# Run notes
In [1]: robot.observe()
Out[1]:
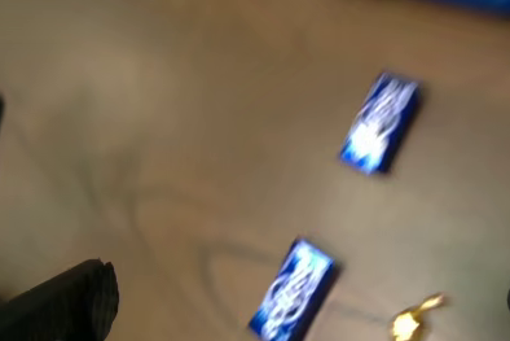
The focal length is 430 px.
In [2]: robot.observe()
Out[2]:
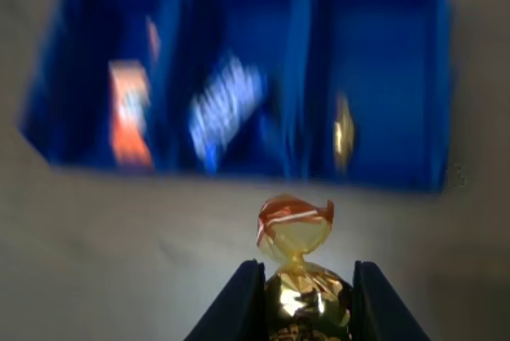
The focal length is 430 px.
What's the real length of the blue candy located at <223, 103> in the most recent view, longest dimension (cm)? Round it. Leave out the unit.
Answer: 7
